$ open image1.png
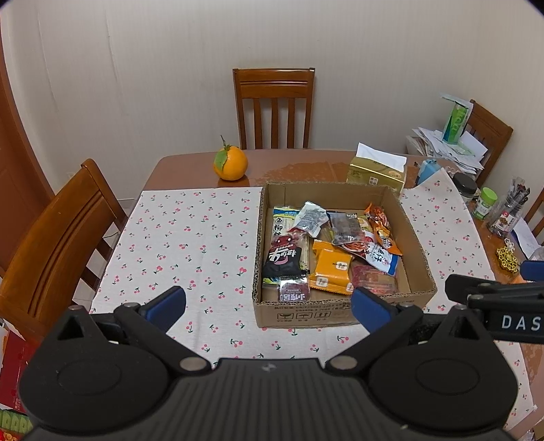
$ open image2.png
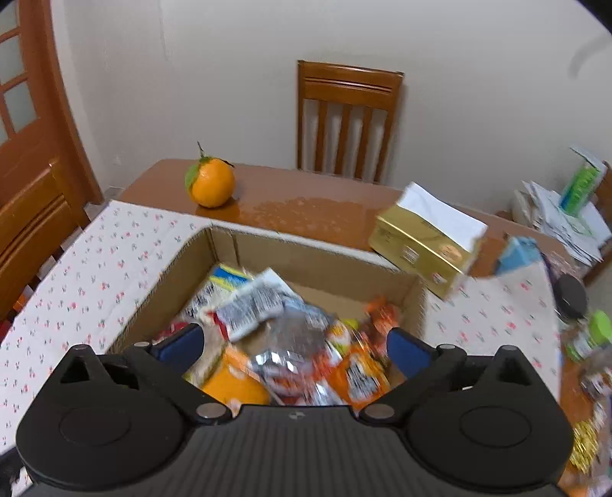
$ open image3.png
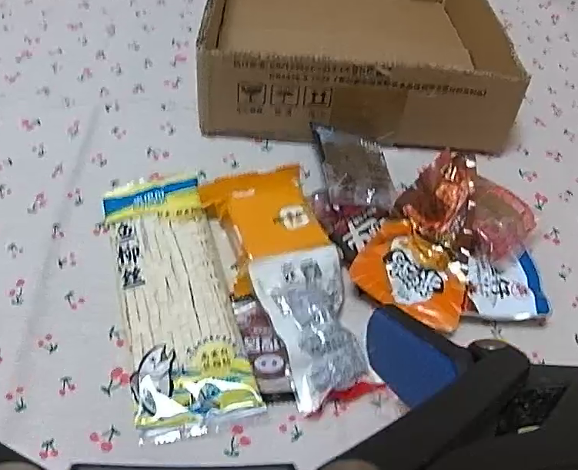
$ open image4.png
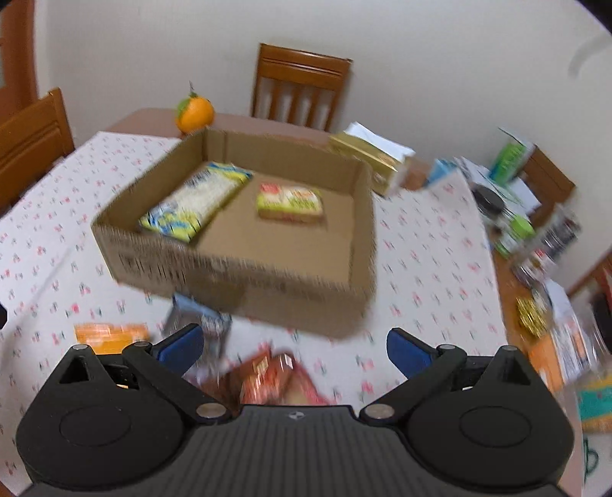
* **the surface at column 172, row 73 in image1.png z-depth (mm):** 1070
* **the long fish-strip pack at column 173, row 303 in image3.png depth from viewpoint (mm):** 329
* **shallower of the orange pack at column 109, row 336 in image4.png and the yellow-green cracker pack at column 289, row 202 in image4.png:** orange pack
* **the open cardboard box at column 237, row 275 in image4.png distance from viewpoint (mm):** 215
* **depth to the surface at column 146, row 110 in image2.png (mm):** 1219
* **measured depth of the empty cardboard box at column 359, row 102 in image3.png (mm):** 412
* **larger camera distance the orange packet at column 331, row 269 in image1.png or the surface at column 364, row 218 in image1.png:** surface at column 364, row 218 in image1.png
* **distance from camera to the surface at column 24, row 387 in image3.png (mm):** 292
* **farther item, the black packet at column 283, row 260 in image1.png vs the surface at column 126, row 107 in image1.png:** surface at column 126, row 107 in image1.png
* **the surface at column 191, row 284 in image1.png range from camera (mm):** 393
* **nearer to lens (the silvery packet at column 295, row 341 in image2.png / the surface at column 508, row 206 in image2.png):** silvery packet at column 295, row 341 in image2.png
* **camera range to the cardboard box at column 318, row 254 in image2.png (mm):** 298
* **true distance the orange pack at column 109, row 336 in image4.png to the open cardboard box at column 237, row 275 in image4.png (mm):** 126
